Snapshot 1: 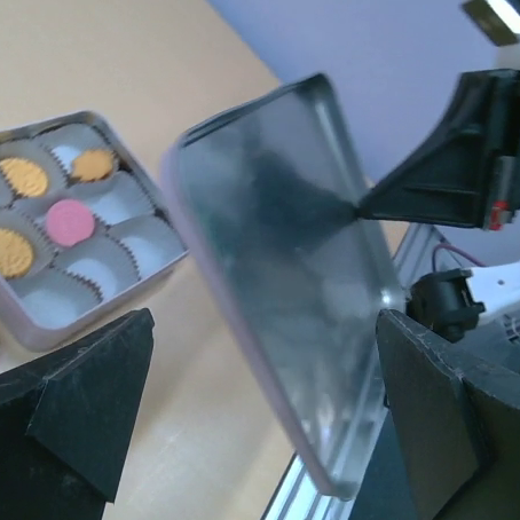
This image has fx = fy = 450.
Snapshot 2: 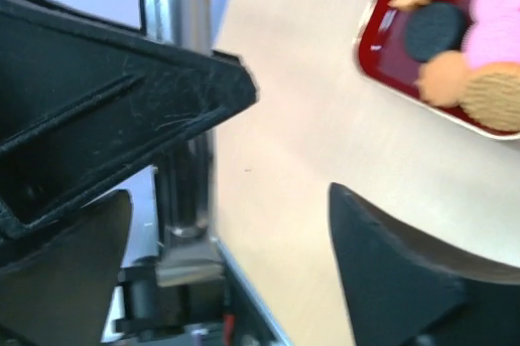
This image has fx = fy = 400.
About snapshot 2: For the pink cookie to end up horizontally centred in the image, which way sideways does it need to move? left
